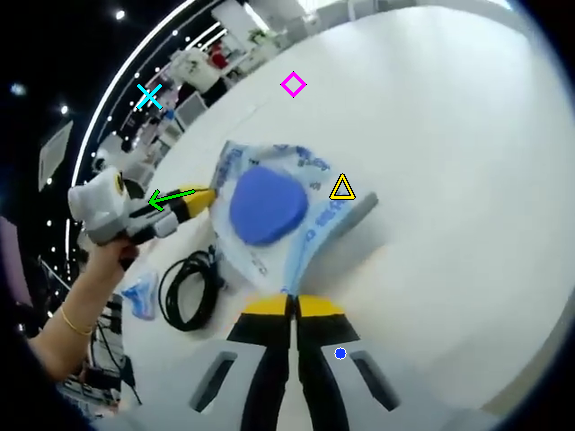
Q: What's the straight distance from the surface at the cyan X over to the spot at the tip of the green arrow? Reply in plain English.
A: 587.7 centimeters or so.
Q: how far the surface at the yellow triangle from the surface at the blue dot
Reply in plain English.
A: About 10.8 centimeters apart.
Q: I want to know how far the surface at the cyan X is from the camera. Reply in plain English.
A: I'd estimate 342.5 centimeters.
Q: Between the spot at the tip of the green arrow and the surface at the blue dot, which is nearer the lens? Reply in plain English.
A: The surface at the blue dot is nearer the lens.
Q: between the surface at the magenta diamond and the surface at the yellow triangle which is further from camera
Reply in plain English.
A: The surface at the magenta diamond is more distant.
